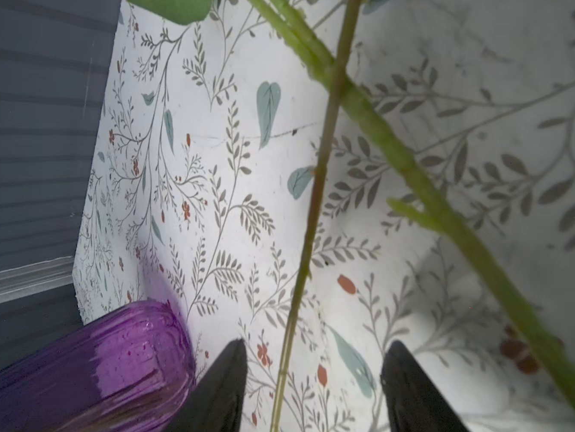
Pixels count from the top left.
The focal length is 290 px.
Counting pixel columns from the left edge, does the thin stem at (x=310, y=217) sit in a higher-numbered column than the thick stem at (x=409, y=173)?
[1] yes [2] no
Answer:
2
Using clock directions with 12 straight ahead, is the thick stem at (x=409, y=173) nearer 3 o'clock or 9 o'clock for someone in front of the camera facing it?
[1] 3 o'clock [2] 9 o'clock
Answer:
2
